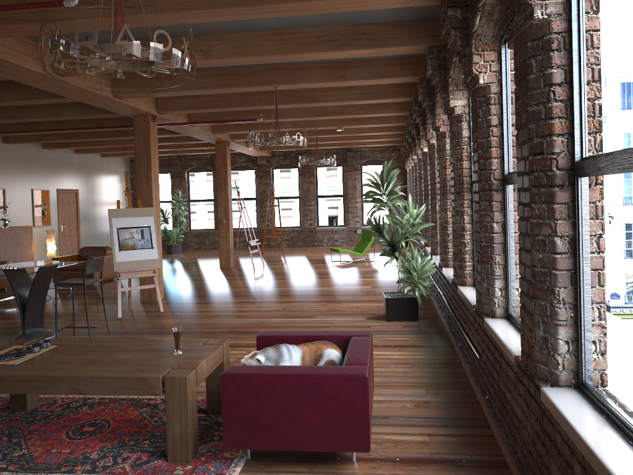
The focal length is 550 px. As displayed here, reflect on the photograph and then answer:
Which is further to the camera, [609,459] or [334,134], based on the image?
[334,134]

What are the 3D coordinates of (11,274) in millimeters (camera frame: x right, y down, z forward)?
(-3747, 763, 6727)

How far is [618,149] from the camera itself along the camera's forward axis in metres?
2.10

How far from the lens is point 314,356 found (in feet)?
12.2

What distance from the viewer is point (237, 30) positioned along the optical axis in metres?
5.72

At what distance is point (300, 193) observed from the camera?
59.6ft

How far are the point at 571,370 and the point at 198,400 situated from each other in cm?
293

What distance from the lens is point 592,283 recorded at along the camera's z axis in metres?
2.35

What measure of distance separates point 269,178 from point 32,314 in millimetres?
11860

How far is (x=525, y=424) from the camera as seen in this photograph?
9.45ft

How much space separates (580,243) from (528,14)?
1.10 meters

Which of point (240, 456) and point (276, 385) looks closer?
point (276, 385)

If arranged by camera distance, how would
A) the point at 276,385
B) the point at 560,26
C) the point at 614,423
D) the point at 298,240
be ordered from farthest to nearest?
the point at 298,240
the point at 276,385
the point at 560,26
the point at 614,423

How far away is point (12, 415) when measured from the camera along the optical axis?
4.20 m

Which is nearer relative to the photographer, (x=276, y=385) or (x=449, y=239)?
(x=276, y=385)

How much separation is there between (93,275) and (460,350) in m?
8.40

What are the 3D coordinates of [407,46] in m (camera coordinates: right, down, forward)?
(0.93, -1.69, 5.58)

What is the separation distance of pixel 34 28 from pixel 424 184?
272 inches

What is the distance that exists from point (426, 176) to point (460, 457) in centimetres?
694

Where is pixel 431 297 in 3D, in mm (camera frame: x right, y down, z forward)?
(1803, 1329, 8564)

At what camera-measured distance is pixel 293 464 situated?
3.31 meters

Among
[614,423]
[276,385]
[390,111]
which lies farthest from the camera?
[390,111]

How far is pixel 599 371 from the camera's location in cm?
229
